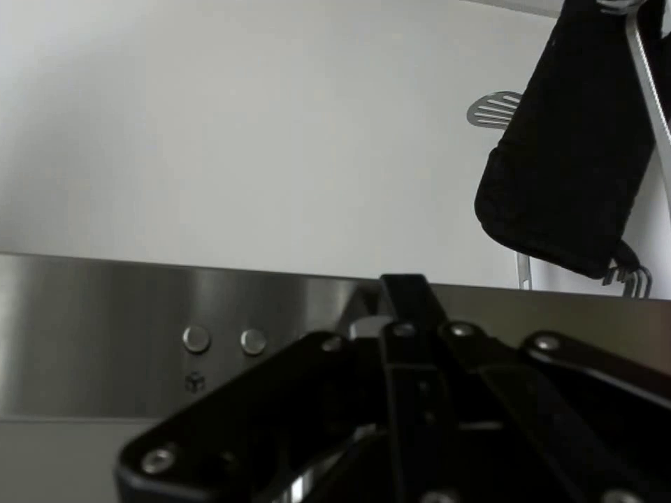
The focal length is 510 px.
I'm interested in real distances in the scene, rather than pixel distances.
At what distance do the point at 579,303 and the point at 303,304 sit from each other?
0.108 m

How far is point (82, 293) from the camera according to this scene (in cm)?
15.7

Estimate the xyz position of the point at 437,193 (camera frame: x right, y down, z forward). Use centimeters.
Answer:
(14.8, -8.5, 75.9)

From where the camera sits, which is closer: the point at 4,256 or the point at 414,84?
the point at 4,256

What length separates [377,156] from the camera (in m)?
0.749

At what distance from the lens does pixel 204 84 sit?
71.0cm

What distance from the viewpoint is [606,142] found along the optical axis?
1.710 feet

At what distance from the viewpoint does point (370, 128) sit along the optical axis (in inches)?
29.77

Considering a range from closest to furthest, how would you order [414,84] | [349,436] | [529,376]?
[529,376] < [349,436] < [414,84]

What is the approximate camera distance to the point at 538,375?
0.341 feet

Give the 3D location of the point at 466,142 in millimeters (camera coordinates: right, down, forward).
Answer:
(196, -164, 787)

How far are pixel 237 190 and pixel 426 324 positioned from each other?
58.4cm

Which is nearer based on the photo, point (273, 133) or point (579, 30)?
point (579, 30)

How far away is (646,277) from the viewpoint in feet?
1.648

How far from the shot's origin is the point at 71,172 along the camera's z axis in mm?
642

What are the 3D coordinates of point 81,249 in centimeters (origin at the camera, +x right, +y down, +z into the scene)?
(-31.9, -0.3, 62.6)

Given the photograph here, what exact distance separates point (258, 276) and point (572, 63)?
505 millimetres

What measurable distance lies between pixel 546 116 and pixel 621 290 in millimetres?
190

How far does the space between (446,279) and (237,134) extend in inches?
14.04

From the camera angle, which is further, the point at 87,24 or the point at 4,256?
the point at 87,24

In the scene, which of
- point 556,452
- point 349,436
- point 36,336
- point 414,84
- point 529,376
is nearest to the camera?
point 556,452

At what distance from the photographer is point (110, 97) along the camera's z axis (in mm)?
675

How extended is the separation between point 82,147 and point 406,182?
44.4 centimetres
